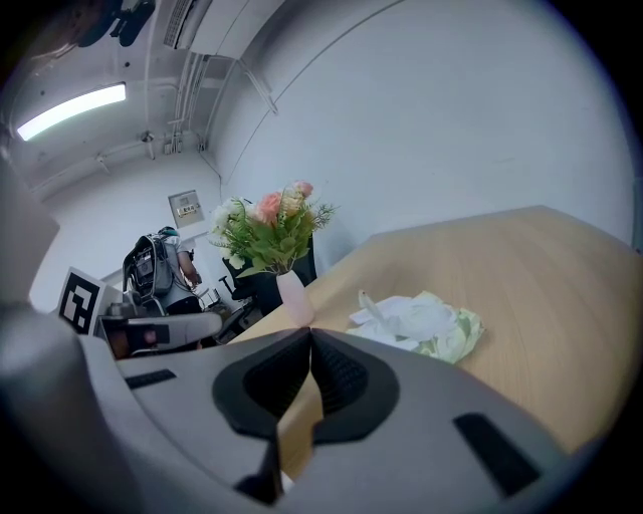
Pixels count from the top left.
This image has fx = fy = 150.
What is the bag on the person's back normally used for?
Carrying belongings
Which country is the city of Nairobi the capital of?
Nairobi is the capital of Kenya.
Depth reading at the point at [362, 150] (cm)?
approximately 81.1 cm
What's the depth of the pack seen at [442, 336] in this frame (cm)?
approximately 11.4 cm
nearer the camera? the point at [374, 252] or the point at [225, 293]
the point at [374, 252]
Which one is deeper in the image, the point at [297, 332] or the point at [227, 221]?
the point at [227, 221]
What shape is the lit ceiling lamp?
Long and narrow
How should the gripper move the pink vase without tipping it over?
Hold it firmly and keep it upright
